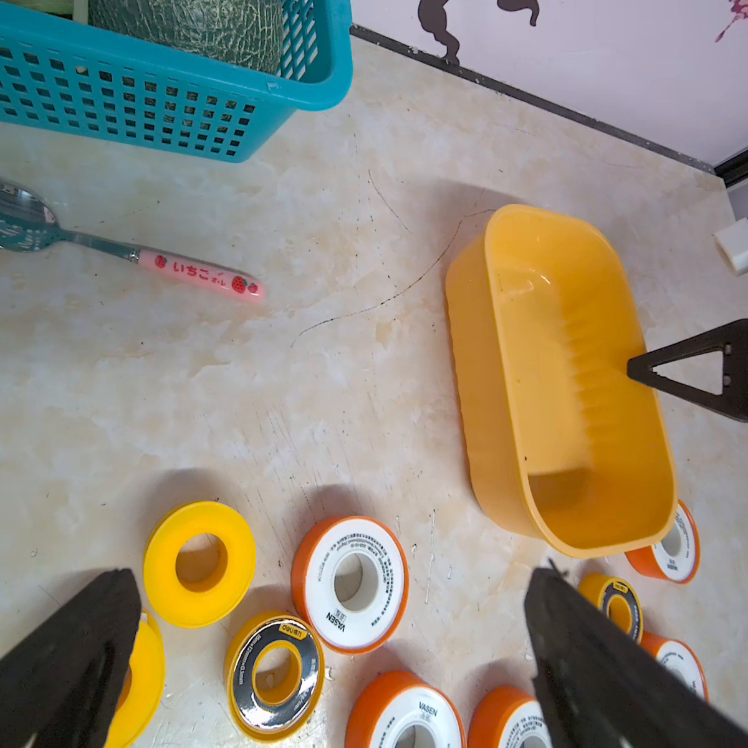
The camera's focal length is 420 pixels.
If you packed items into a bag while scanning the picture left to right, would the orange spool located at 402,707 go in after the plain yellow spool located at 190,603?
yes
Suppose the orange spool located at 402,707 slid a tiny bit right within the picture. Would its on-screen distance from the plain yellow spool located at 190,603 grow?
yes
